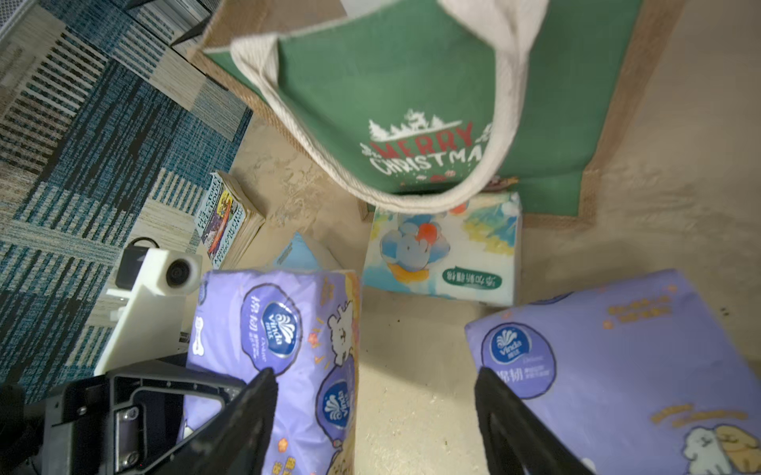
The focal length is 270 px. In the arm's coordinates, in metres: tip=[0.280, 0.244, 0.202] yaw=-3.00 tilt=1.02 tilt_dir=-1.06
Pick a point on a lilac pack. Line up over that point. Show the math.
Lilac pack: at (278, 320)
Where the gripper would land: (482, 381)
Gap right in the picture ≈ -0.058 m
Gap up in the picture ≈ 0.025 m
Picture right, in the arm's axes = (cos(yaw), sin(yaw)) = (cos(-3.00), sin(-3.00)) = (-0.990, -0.141)
Picture up, in the arm's axes = (-sin(yaw), cos(yaw)) = (0.141, -0.990)
Move = gap right · picture right + gap up · picture up = -0.058 · (-0.990, -0.141) + 0.025 · (0.141, -0.990) = (0.061, -0.017) m
New position = tip + move = (0.280, 0.244) + (0.061, -0.017) = (0.341, 0.227) m
Distance to move = √(0.061² + (-0.017)²) = 0.063 m
Lined up already (within 0.02 m)? 0.063 ≥ 0.02, so no
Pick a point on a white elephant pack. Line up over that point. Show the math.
White elephant pack: at (450, 253)
Where the gripper would land: (482, 381)
Gap right in the picture ≈ 0.000 m
Gap up in the picture ≈ 0.093 m
Picture right, in the arm's axes = (cos(yaw), sin(yaw)) = (cos(-3.00), sin(-3.00)) = (-0.990, -0.141)
Picture up, in the arm's axes = (-sin(yaw), cos(yaw)) = (0.141, -0.990)
Move = gap right · picture right + gap up · picture up = 0.000 · (-0.990, -0.141) + 0.093 · (0.141, -0.990) = (0.013, -0.092) m
New position = tip + move = (0.280, 0.244) + (0.013, -0.092) = (0.293, 0.152) m
Distance to move = √(0.013² + (-0.092)²) = 0.093 m
Lined up already (within 0.02 m)? 0.093 ≥ 0.02, so no
